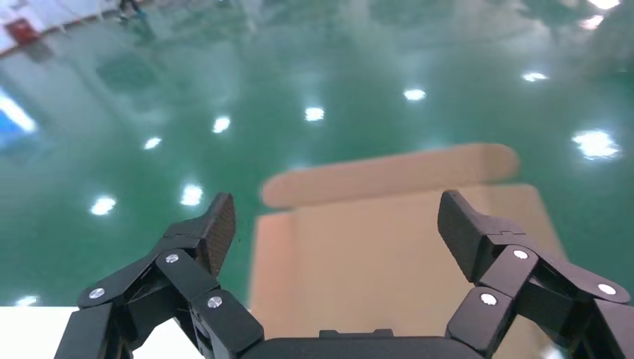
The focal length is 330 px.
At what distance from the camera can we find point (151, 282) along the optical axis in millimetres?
98

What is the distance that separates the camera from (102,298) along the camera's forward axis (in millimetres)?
86

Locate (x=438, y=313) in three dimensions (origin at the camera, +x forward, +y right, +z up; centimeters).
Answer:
(33.2, 12.2, -13.3)

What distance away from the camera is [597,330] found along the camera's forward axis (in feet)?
0.260

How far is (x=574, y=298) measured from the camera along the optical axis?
0.288 ft

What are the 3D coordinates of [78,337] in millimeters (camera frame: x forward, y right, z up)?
(73, -55, -35)

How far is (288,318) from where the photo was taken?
362 millimetres

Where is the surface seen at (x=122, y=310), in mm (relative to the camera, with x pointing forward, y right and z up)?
(88, -53, -34)

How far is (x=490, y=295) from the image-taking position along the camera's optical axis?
0.081 metres

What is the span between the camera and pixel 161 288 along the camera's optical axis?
0.095 m

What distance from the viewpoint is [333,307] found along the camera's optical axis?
358mm

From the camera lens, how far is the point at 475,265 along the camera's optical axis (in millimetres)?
118
